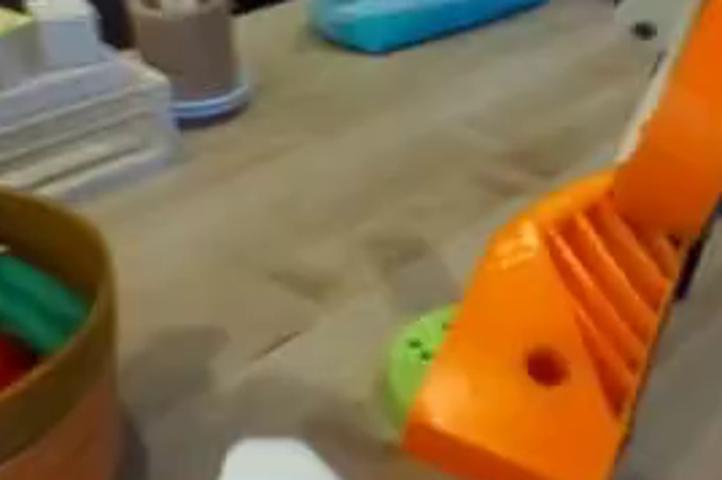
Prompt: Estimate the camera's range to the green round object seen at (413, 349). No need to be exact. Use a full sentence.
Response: The scene depth at the green round object seen at (413, 349) is 0.42 m.

